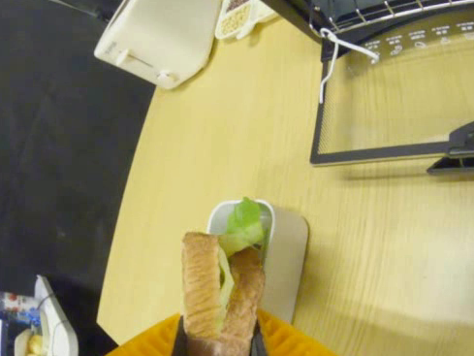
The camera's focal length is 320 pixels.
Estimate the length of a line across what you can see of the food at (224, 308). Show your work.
True size ≈ 3.0 cm
Endpoints: (184, 308), (256, 308)
Size in the image = 256 - 184 = 72 px
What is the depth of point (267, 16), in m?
0.334
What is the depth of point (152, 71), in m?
0.430
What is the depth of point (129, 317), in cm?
44.5
